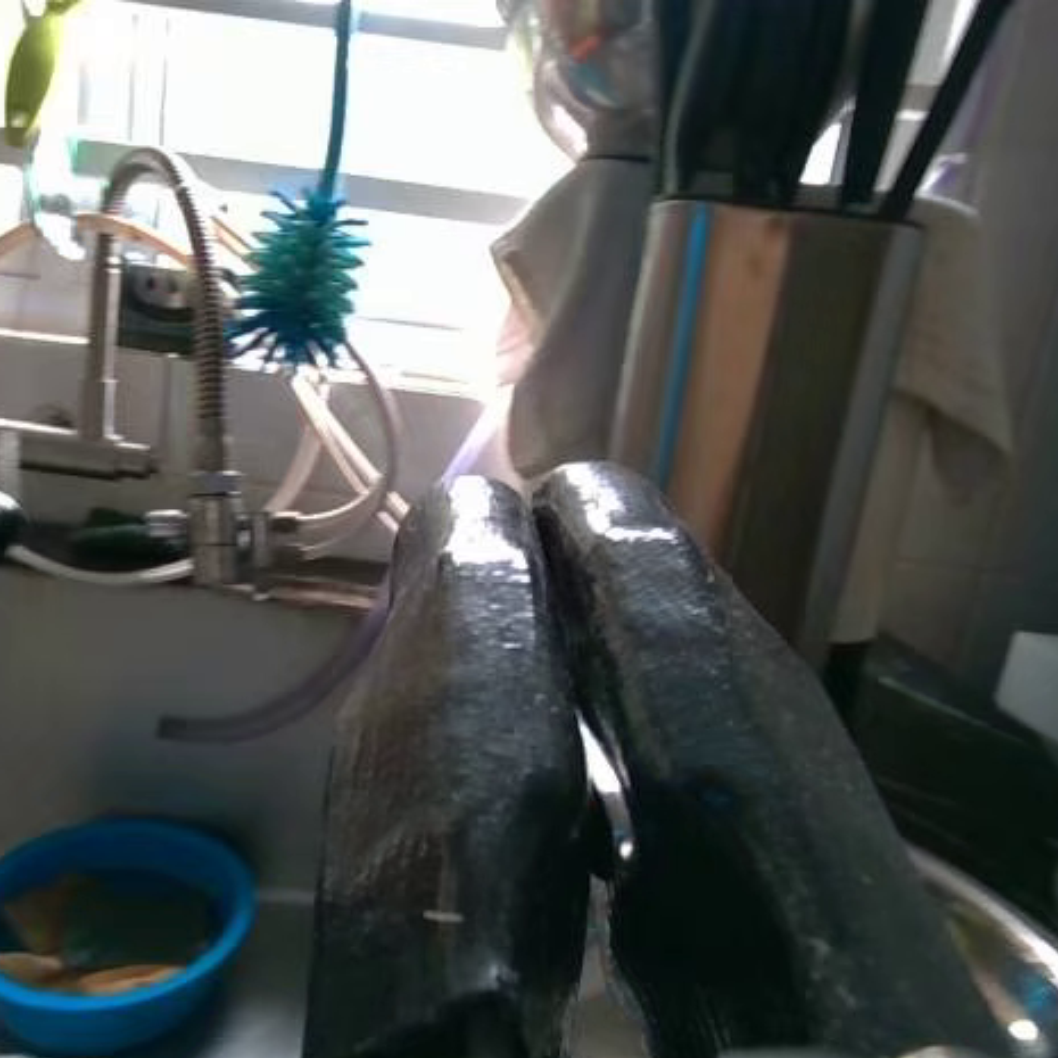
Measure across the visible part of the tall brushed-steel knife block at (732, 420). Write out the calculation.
True span ≈ 10.1 cm
Endpoints: (619, 400), (874, 447)
Span in pixels = √((874 - 619)² + (447 - 400)²) = 259 px
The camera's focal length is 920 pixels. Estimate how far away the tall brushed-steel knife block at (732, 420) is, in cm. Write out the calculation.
Depth = focal length · true span / span in pixels = 920 · 10.1 / 259 = 35.9 cm
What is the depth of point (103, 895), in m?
0.564
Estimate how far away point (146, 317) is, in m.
0.605
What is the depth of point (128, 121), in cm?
59.5
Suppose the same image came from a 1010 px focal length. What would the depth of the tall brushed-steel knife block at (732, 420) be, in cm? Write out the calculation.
Depth = focal length · true span / span in pixels = 1010 · 10.1 / 259 = 39.4 cm
